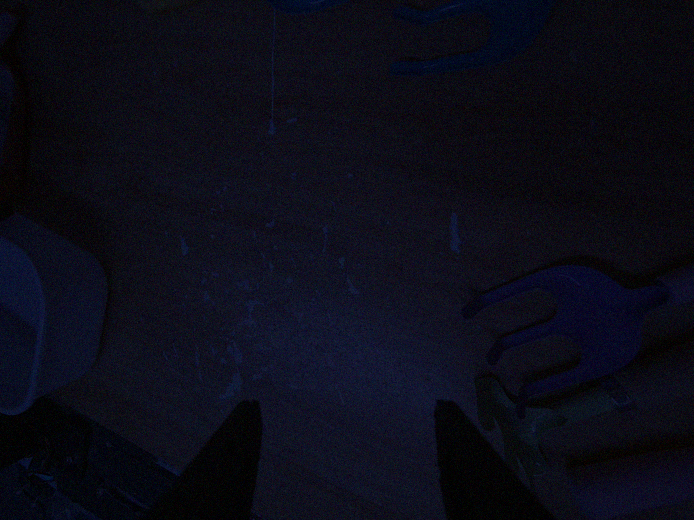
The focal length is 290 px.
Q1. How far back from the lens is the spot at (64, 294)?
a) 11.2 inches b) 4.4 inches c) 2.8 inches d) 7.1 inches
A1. a) 11.2 inches

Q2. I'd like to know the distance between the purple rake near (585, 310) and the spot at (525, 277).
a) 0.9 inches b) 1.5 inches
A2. b) 1.5 inches

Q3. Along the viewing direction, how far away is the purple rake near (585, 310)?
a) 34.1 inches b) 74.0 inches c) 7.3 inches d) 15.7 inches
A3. c) 7.3 inches

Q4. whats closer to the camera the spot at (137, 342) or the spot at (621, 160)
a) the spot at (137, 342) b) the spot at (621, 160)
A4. b) the spot at (621, 160)

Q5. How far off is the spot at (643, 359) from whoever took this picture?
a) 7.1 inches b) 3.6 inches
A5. a) 7.1 inches

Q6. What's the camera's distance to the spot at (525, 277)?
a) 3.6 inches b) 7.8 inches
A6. b) 7.8 inches

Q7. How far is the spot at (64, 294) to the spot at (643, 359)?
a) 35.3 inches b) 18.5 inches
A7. b) 18.5 inches

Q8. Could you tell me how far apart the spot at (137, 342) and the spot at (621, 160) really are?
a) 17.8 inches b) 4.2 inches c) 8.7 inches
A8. a) 17.8 inches

